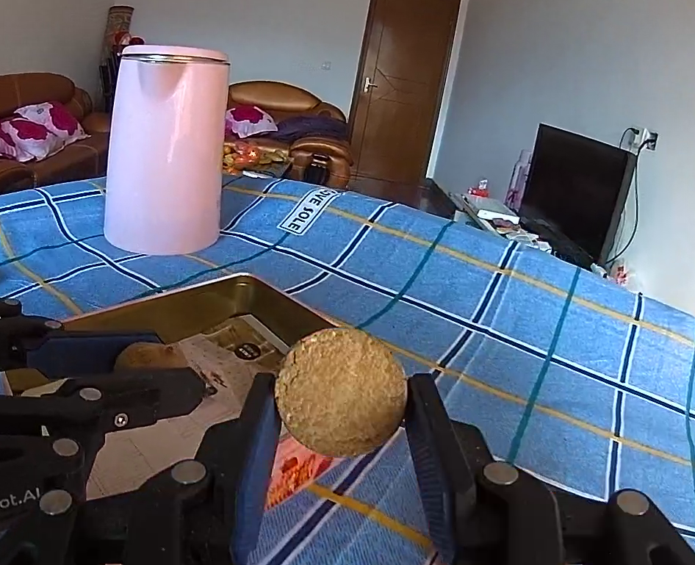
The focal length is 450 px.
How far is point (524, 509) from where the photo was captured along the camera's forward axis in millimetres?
67

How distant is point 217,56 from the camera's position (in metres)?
0.405

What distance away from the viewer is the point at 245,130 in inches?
132.65

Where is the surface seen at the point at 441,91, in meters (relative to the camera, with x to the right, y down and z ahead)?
(0.967, -1.933, 4.235)

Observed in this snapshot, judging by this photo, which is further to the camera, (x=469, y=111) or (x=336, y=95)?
(x=336, y=95)

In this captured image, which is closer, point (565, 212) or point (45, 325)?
point (45, 325)

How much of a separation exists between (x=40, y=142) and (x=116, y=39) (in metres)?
2.149

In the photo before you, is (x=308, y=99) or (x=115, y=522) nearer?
(x=115, y=522)

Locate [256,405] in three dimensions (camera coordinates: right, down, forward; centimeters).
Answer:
(-2.2, 3.0, 10.4)

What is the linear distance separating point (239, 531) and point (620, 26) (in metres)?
2.293

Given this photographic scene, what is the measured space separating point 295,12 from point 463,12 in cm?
168.1

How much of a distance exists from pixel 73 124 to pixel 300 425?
323.5 cm

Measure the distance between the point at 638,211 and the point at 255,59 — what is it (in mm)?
3657

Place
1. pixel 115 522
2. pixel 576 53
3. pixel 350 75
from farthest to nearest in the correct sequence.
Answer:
pixel 350 75, pixel 576 53, pixel 115 522

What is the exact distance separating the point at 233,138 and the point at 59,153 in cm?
139.6

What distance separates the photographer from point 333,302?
42.0cm

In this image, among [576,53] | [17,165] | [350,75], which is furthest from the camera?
[350,75]

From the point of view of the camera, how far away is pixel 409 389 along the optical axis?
112 millimetres

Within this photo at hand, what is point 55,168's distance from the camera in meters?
2.012

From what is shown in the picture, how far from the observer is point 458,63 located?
13.382 ft

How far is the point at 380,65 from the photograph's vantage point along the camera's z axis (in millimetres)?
4089

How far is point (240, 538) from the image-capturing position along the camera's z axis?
71mm

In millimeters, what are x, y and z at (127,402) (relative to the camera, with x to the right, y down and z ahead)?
(-72, 40, 132)
